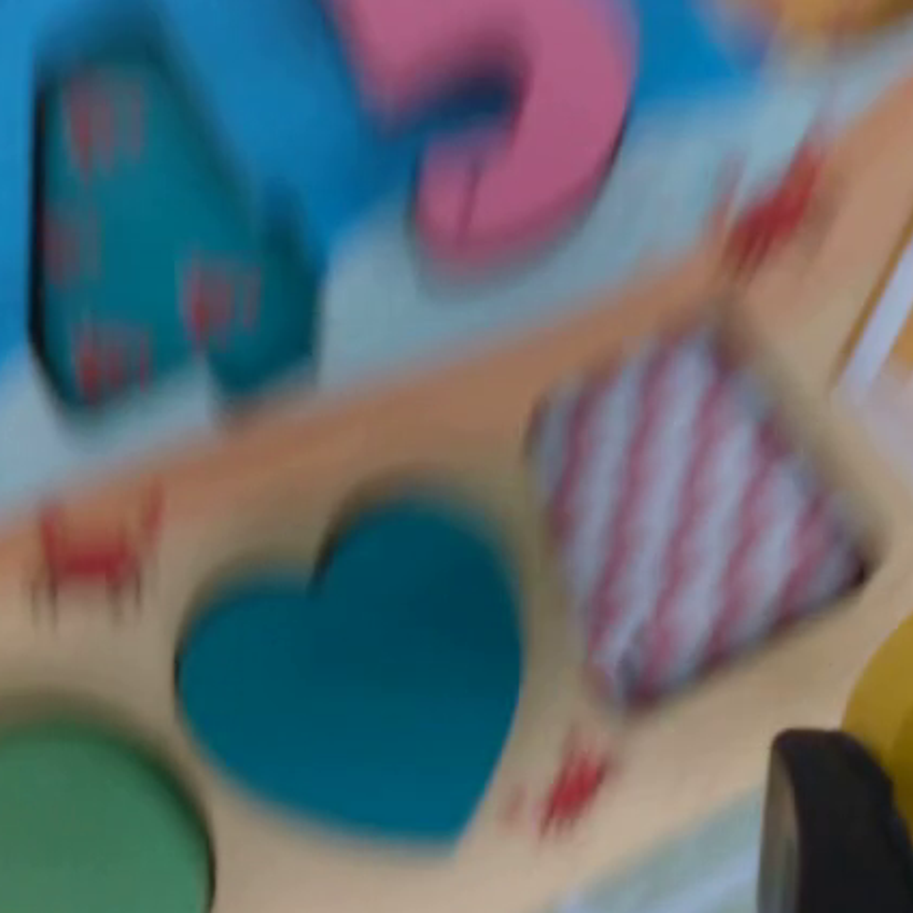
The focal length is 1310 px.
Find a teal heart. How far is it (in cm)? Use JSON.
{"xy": [358, 672], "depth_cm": 15.9}
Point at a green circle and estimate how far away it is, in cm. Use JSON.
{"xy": [35, 866], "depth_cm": 15.4}
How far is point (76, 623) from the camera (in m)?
0.159
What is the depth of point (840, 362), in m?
0.171
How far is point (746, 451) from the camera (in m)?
0.170
